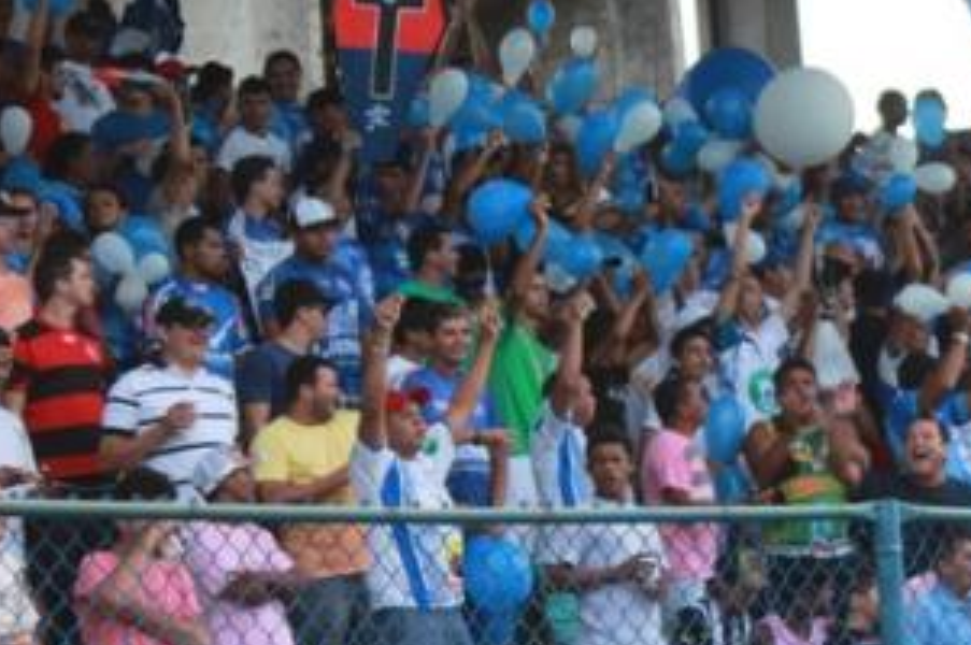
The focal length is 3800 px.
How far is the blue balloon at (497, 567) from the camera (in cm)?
933.6
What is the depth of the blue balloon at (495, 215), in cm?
1436.7
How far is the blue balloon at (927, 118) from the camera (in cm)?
1853.1
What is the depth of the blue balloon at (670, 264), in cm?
1491.4
